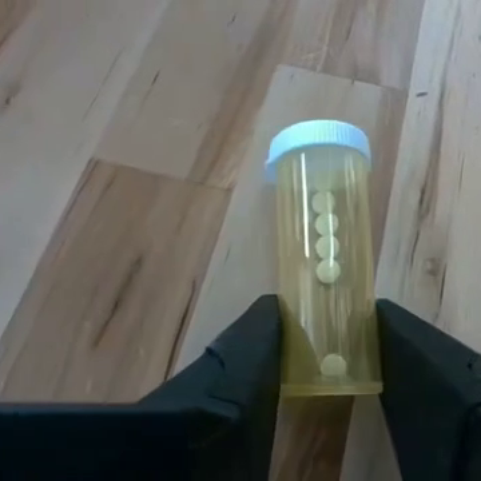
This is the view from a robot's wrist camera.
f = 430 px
(1) Give an estimate of the overall length of the yellow bottle seen at (319,158).
Options: 6.6 cm | 51.9 cm | 13.1 cm | 26.1 cm
Solution: 6.6 cm
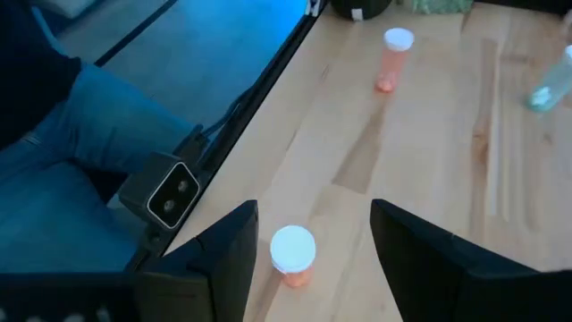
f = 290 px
(2) Give an estimate of the overall length of the bottle seen at (398,37).
Options: 12.7 cm | 3.3 cm | 6.4 cm
Solution: 6.4 cm
